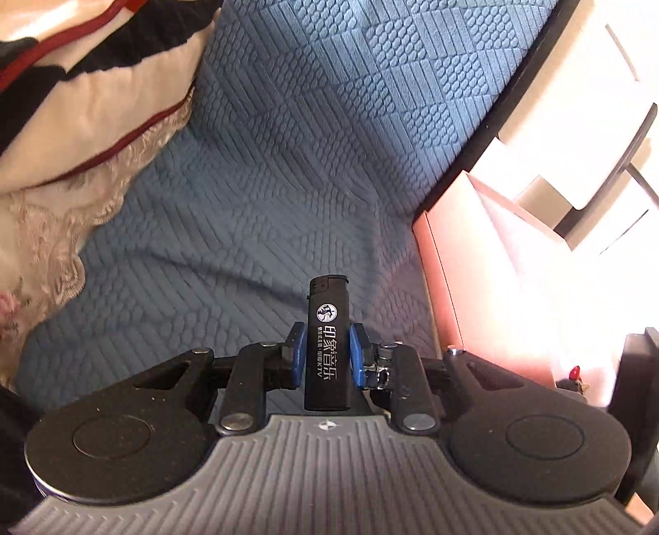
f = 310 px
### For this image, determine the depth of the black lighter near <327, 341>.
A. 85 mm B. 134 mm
B.

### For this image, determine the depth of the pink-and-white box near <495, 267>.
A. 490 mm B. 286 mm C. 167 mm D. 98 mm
B.

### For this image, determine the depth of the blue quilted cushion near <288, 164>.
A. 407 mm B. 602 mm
A.

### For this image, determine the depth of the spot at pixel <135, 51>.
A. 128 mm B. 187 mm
B.

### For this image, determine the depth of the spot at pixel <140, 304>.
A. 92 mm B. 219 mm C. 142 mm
B.

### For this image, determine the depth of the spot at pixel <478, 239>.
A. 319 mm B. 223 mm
A.

